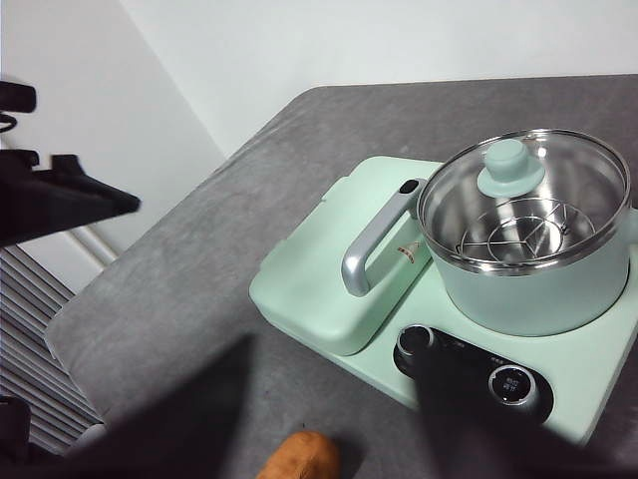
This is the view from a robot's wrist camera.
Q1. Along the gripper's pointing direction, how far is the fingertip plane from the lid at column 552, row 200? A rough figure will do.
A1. Approximately 0.27 m

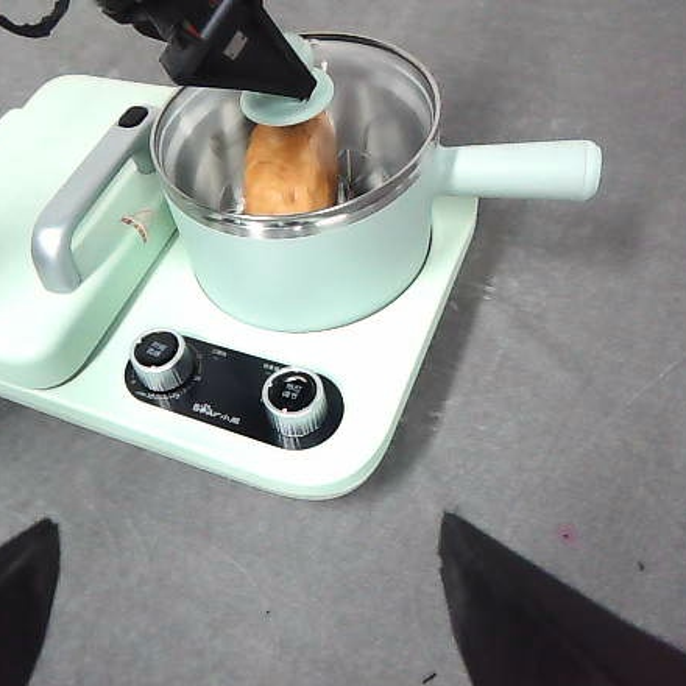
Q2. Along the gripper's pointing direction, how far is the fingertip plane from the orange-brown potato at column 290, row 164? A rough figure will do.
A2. Approximately 0.29 m

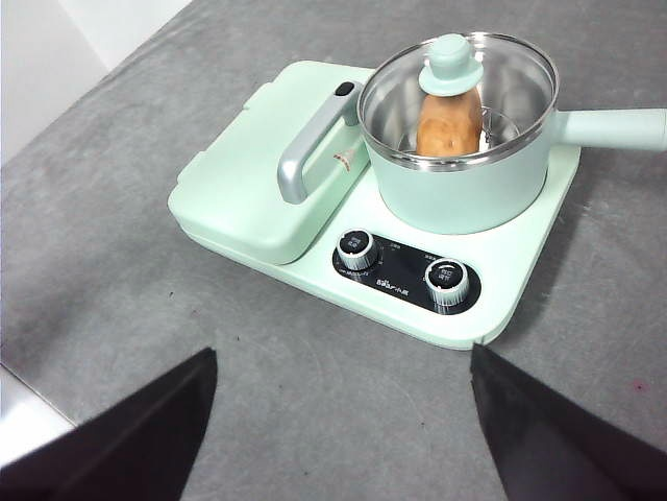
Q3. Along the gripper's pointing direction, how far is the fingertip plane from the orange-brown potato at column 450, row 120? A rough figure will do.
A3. Approximately 0.28 m

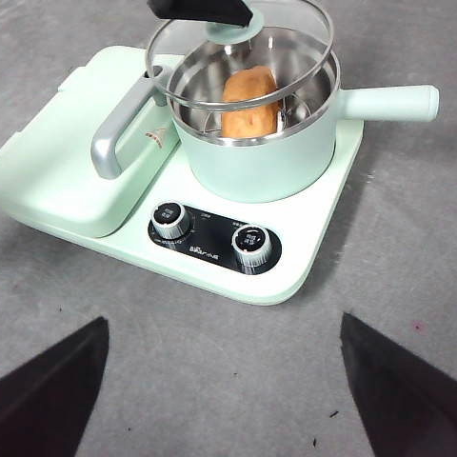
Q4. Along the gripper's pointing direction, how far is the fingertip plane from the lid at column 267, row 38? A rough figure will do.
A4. Approximately 0.31 m

